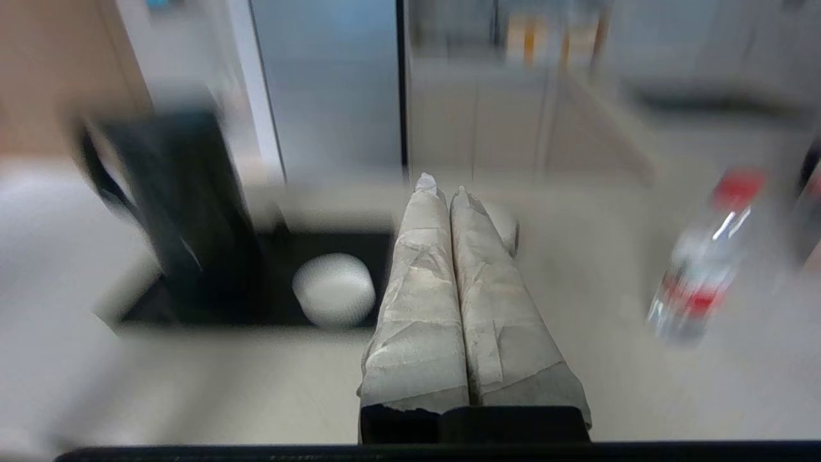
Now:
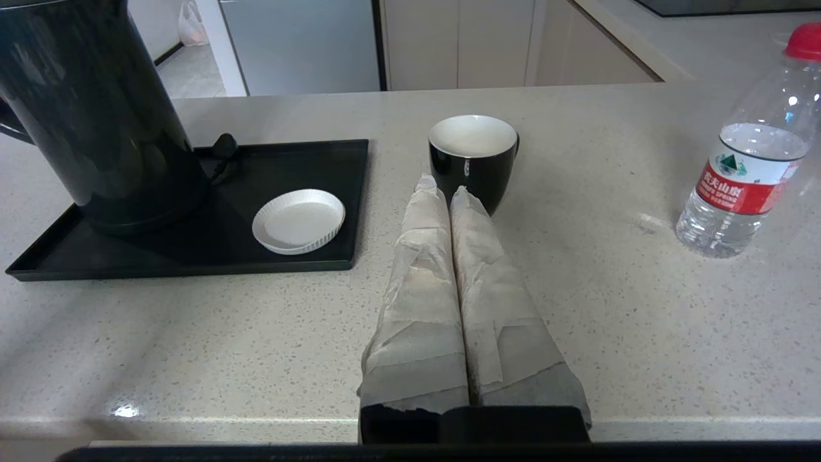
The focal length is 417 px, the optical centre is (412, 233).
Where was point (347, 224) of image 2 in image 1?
[373, 295]
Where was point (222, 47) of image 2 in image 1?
[261, 112]
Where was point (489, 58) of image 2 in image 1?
[502, 133]
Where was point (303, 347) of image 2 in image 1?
[335, 397]
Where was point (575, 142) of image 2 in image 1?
[569, 230]
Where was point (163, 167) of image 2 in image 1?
[228, 237]
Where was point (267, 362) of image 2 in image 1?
[305, 408]
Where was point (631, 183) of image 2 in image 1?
[614, 271]
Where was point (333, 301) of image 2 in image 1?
[360, 360]
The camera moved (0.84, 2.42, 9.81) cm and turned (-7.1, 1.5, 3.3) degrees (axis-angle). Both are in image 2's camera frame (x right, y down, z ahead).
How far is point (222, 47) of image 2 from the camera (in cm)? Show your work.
Match in image 1: (261, 112)
Lens distortion: small
Corrected for the turn = (261, 112) rotated by (7.1, -1.5, -3.3) degrees = (233, 62)
Disparity in y = 62 - 47 = 15 px
Pixels from centre = 62 - 233 = -171 px
Depth = (focal length × move down - pixels from centre × move ahead) / disparity = (417 × 2.42 - (-171) × 9.81) / 15 = (1009.14 - (-1677.51)) / 15 = 2686.65 / 15 = 179.1 cm
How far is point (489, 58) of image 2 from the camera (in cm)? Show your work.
Match in image 1: (502, 133)
Lens distortion: small
Corrected for the turn = (502, 133) rotated by (7.1, -1.5, -3.3) degrees = (486, 72)
Disparity in y = 72 - 58 = 14 px
Pixels from centre = 72 - 233 = -161 px
Depth = (focal length × move down - pixels from centre × move ahead) / disparity = (417 × 2.42 - (-161) × 9.81) / 14 = (1009.14 - (-1579.41)) / 14 = 2588.55 / 14 = 184.9 cm
